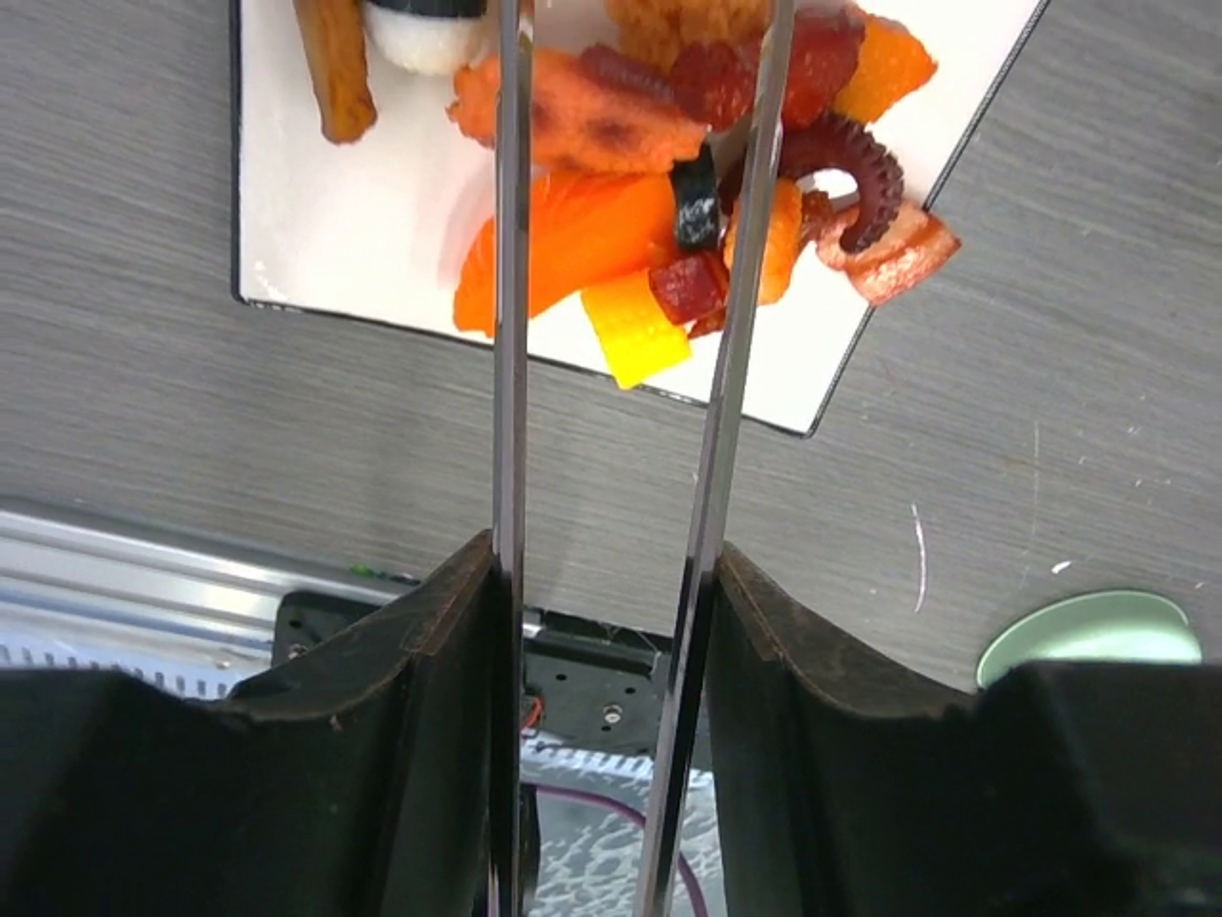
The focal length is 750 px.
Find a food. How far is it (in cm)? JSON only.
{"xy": [333, 33], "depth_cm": 18.5}
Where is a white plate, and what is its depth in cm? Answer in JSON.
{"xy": [358, 230], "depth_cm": 23.7}
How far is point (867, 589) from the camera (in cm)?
38.1
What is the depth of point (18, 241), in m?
0.26
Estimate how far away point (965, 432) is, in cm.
31.8
